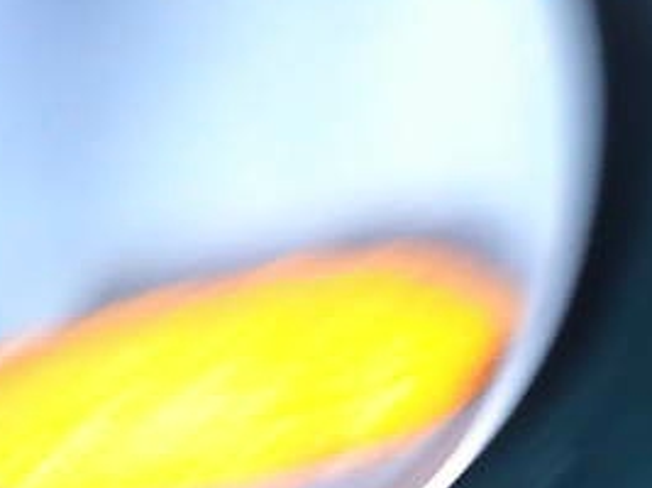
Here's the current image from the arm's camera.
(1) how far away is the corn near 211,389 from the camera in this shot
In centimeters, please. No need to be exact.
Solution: around 22 centimeters
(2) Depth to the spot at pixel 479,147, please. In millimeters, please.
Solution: around 230 millimeters
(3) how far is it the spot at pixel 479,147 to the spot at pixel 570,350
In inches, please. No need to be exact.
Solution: around 2 inches
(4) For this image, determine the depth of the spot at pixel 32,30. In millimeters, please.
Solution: around 296 millimeters
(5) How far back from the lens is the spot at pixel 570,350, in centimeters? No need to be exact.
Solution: around 22 centimeters
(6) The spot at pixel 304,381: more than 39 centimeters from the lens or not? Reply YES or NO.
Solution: NO
